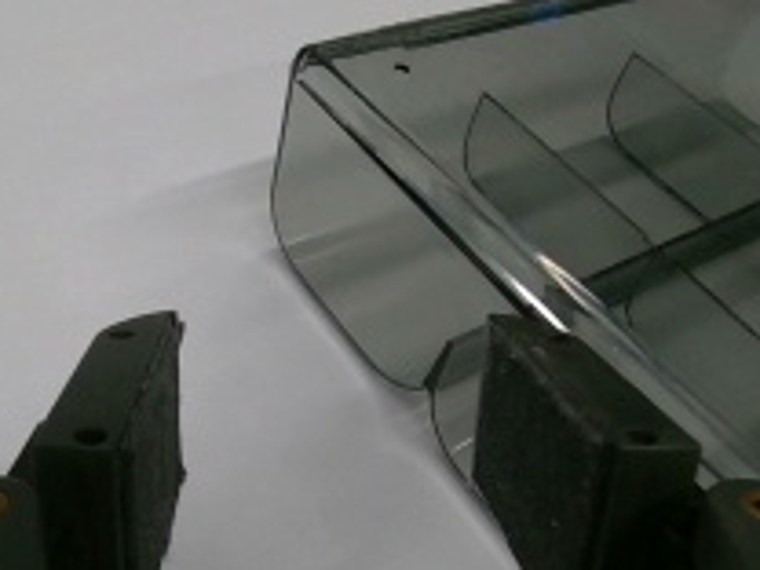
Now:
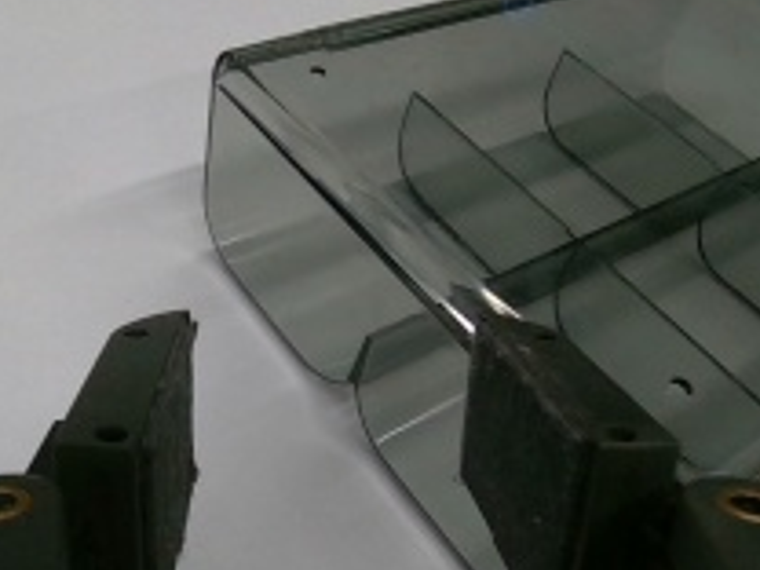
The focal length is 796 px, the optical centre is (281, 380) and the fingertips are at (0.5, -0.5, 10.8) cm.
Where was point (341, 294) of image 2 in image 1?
[413, 296]
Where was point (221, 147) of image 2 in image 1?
[294, 143]
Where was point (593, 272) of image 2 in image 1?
[672, 278]
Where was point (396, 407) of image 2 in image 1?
[469, 414]
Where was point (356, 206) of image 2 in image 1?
[440, 203]
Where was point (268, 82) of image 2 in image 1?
[352, 77]
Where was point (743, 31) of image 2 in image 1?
out of view
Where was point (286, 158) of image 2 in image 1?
[368, 154]
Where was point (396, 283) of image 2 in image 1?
[484, 283]
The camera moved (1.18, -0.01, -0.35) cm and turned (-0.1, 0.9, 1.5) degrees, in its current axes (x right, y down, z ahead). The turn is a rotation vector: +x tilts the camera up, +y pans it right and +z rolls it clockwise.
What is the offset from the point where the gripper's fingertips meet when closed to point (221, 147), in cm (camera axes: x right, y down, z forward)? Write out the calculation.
In image 1: (294, 143)
Lens distortion: small
With the camera's turn undone = (294, 143) rotated by (0.1, -0.9, -1.5) degrees = (275, 141)
Disparity in x = 275 - 221 = 54 px
Pixels from centre = 275 - 281 = -6 px
Depth = (focal length * move right - pixels from centre * move ahead) / disparity = (796 * 1.18 - (-6) * (-0.35)) / 54 = (939.28 - 2.1) / 54 = 937.18 / 54 = 17.4 cm
Right of the camera = (x - centre x) * depth / focal length = (221 - 281) * 17.4 / 796 = -1.3 cm
Down from the camera = (y - centre y) * depth / focal length = (147 - 380) * 17.4 / 796 = -5.1 cm
From the fingertips = (right, down, depth) - fingertips = (-1.3, -5.1, 17.4) - (0.5, -0.5, 10.8) = (-1.8, -4.6, 6.6) cm
Between the fingers? no
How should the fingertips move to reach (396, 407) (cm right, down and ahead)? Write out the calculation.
In image 1: (469, 414)
Lens distortion: small
With the camera's turn undone = (469, 414) rotated by (0.1, -0.9, -1.5) degrees = (457, 408)
Disparity in x = 457 - 396 = 61 px
Pixels from centre = 457 - 281 = 176 px
Depth = (focal length * move right - pixels from centre * move ahead) / disparity = (796 * 1.18 - 176 * (-0.35)) / 61 = (939.28 - (-61.6)) / 61 = 1000.88 / 61 = 16.4 cm
Right of the camera = (x - centre x) * depth / focal length = (396 - 281) * 16.4 / 796 = 2.4 cm
Down from the camera = (y - centre y) * depth / focal length = (407 - 380) * 16.4 / 796 = 0.6 cm
From the fingertips = (right, down, depth) - fingertips = (2.4, 0.6, 16.4) - (0.5, -0.5, 10.8) = (1.9, 1.1, 5.6) cm
Between the fingers? no
